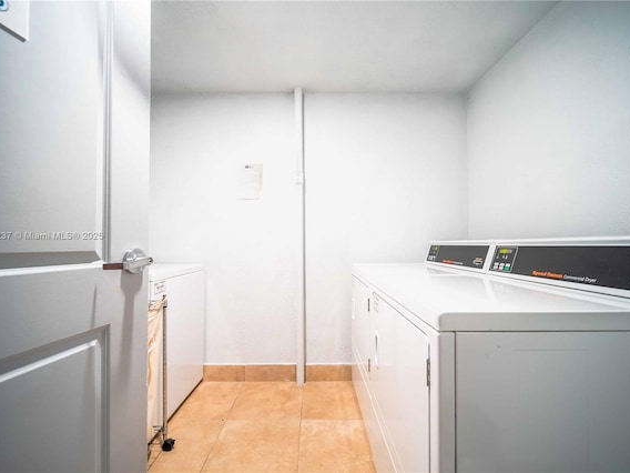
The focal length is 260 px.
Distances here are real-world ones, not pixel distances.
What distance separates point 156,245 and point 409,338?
1958 millimetres

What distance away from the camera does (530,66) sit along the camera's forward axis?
4.76 feet

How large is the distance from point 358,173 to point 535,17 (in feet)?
4.05

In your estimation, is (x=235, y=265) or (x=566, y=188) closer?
(x=566, y=188)

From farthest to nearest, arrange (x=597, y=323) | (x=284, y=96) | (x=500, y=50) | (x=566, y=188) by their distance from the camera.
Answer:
(x=284, y=96) > (x=500, y=50) > (x=566, y=188) > (x=597, y=323)

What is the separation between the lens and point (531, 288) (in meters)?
0.88

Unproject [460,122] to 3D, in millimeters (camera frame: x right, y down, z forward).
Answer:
(1131, -882, 2039)

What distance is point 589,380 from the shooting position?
58 centimetres

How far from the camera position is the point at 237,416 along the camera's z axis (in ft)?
5.15

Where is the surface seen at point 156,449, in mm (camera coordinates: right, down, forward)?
(-793, 1066, 1330)

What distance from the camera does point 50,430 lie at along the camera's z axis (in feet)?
1.60

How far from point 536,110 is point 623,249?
3.31 feet

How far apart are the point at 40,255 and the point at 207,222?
5.24ft

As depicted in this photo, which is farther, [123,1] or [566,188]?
[566,188]

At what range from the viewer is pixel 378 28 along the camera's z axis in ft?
4.64

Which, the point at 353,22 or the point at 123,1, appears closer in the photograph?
the point at 123,1

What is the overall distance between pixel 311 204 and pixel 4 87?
1.67 meters

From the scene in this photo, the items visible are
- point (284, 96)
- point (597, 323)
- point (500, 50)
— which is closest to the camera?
point (597, 323)

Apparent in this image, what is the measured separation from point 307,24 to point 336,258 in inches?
56.9

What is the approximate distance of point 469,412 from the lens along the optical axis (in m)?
0.58

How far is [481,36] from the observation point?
1.48 meters

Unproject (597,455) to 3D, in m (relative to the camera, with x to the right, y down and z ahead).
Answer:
(0.62, 0.48, 0.57)

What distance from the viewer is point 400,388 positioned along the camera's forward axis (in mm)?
820
